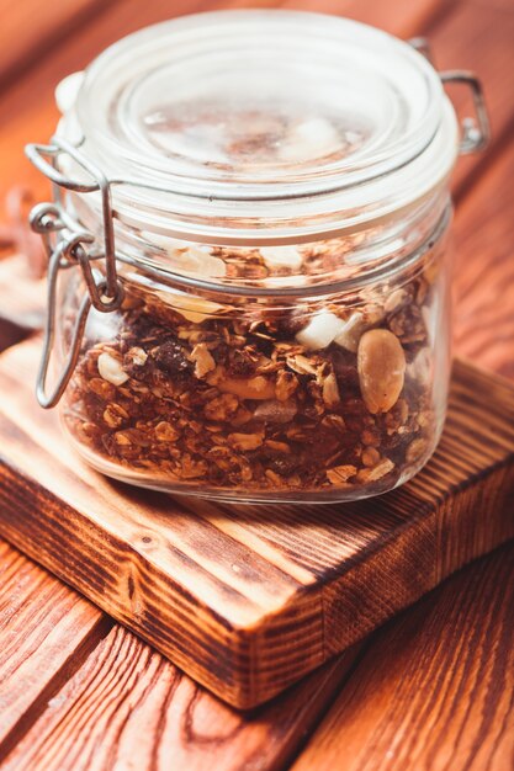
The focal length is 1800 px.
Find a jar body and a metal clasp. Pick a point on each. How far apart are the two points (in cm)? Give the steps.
Jar body: pixel (266, 382), depth ≈ 43.2 cm
Metal clasp: pixel (73, 255), depth ≈ 43.5 cm
Difference across the image ≈ 5.6 cm
Depth difference = 43.5 - 43.2 = 0.3 cm
Total distance = √(difference across the image² + depth difference²) = √(5.6² + 0.3²) = 5.6 cm
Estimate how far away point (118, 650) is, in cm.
45.3
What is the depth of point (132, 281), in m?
0.445
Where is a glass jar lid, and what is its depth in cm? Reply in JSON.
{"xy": [261, 128], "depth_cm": 46.4}
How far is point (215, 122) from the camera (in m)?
0.468
